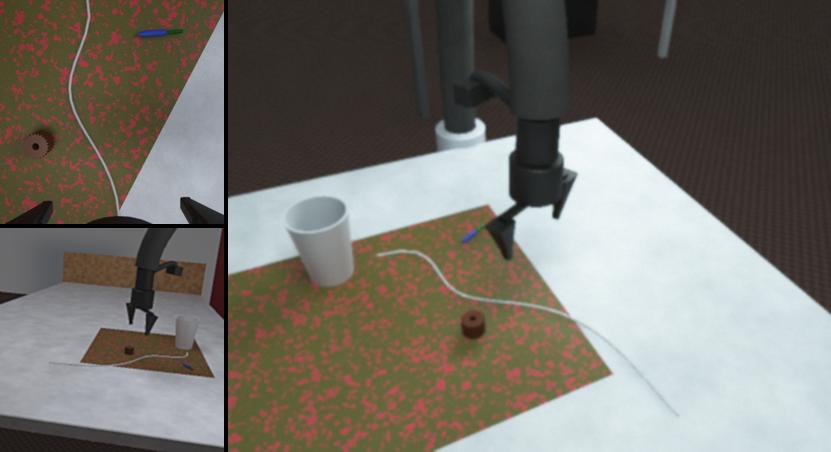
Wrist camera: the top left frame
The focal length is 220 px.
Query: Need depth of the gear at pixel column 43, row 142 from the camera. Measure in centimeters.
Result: The depth is 22.8 cm.
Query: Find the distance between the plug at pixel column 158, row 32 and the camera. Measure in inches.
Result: I'd say 8.9 in.
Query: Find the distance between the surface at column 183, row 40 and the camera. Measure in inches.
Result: Around 9.2 in.
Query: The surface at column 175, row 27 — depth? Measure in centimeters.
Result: The surface at column 175, row 27 sits about 23.1 cm away.
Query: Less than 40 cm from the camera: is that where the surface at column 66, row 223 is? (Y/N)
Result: Y
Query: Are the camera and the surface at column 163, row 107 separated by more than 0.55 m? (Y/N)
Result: N
